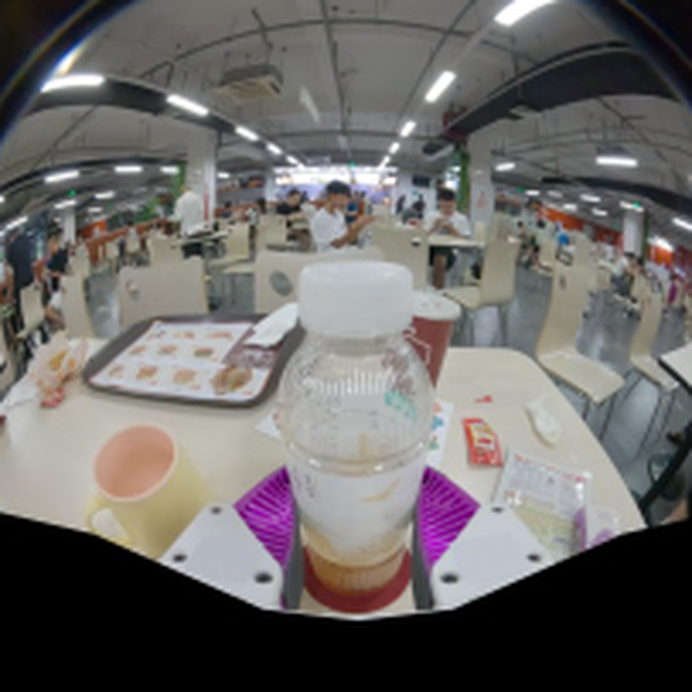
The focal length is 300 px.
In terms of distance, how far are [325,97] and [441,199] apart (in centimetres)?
378.0

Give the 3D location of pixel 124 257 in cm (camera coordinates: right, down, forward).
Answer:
(-511.8, -204.3, 515.4)

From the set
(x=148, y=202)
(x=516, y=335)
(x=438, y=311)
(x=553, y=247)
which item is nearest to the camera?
(x=438, y=311)

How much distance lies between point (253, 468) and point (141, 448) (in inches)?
4.81

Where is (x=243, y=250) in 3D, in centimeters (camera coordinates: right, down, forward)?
(-118.6, -110.1, 318.2)

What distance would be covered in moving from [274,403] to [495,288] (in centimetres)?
176.0

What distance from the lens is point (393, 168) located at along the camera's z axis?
6.725 metres

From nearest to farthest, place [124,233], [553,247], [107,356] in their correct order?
1. [107,356]
2. [553,247]
3. [124,233]

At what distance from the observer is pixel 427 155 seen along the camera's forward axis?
635.7cm

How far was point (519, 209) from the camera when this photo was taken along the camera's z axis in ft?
19.232

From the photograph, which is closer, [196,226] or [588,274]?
[588,274]

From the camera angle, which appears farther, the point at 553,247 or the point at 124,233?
the point at 124,233

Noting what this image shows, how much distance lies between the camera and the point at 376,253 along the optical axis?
76.6 cm

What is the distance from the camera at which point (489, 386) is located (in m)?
0.418

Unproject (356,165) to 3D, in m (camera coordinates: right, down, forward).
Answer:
(0.218, -4.669, 6.685)

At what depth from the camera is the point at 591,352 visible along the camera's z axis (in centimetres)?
221.0

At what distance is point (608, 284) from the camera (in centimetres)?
296.7

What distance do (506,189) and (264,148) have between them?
6188mm

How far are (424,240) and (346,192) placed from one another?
115.5cm

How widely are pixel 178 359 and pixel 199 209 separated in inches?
111.95

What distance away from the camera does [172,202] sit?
597.3cm

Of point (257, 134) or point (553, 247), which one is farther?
point (257, 134)

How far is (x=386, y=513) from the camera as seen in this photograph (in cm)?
9.9
